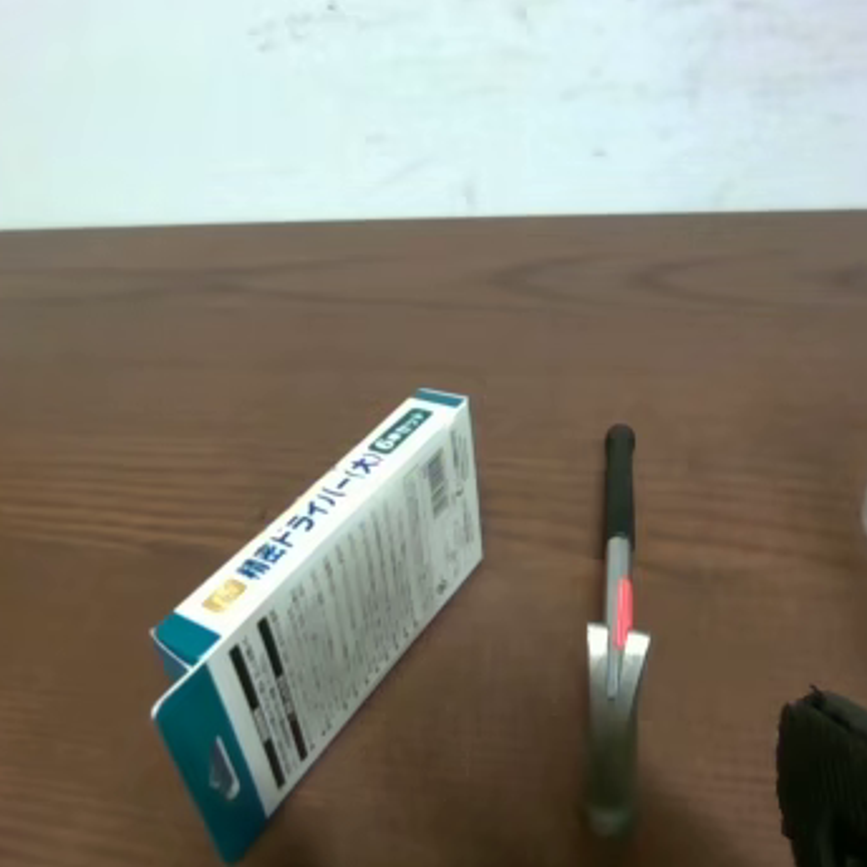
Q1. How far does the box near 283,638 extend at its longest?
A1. 14.5 cm.

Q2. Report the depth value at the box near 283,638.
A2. 23.0 cm.

